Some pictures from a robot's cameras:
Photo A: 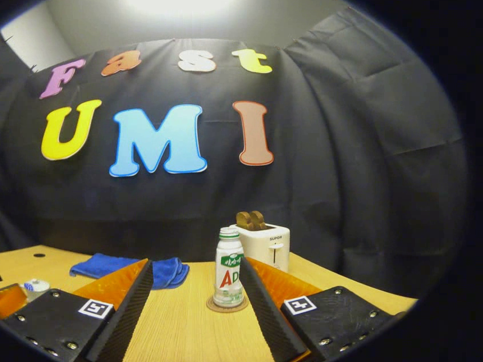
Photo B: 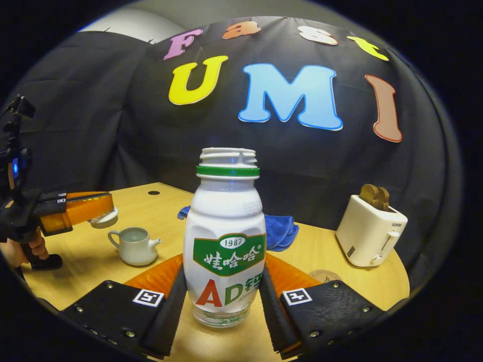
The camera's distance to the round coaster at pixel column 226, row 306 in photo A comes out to 29cm.
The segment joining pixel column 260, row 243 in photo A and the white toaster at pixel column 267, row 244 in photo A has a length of 2cm.
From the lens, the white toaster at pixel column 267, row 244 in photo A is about 41cm away.
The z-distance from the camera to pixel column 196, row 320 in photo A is 24cm.
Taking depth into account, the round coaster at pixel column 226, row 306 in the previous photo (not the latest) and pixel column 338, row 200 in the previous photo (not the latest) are 65cm apart.
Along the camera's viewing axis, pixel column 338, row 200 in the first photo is 72cm out.
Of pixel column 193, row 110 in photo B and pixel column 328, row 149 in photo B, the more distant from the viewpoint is pixel column 193, row 110 in photo B.
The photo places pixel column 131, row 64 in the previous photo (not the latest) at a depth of 58cm.
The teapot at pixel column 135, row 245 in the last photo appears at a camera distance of 20cm.
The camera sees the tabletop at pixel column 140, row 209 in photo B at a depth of 46cm.
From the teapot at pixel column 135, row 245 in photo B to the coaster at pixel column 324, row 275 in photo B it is 38cm.
